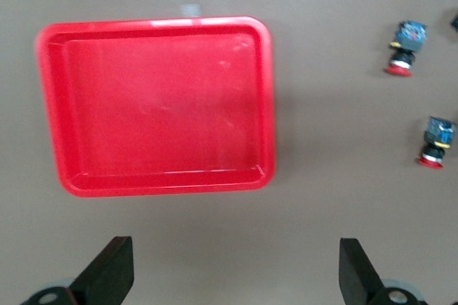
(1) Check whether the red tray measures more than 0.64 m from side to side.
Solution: no
